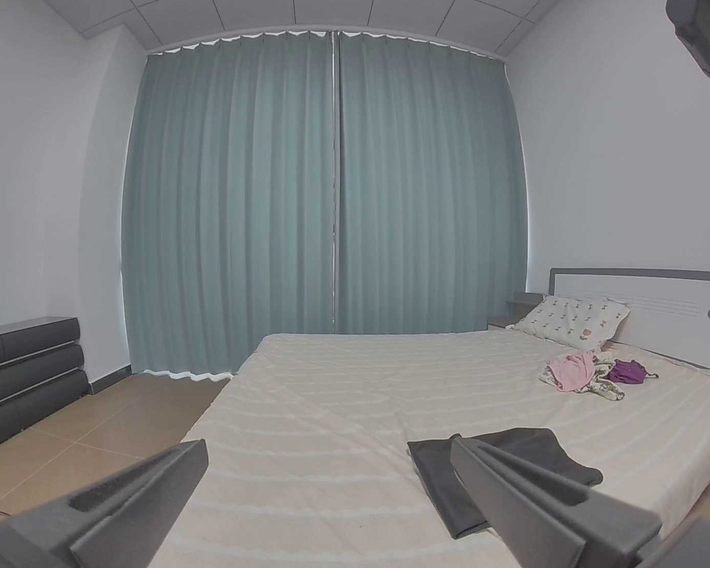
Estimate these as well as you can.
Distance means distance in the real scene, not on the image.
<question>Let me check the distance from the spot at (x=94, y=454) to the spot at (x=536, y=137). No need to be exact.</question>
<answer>~3.5 metres</answer>
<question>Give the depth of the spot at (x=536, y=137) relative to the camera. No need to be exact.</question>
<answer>It's 1.9 metres away.</answer>
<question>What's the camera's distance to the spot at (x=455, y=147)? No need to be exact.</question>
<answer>Its depth is about 2.0 metres.</answer>
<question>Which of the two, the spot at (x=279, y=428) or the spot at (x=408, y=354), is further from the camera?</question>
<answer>The spot at (x=408, y=354), I'd say.</answer>
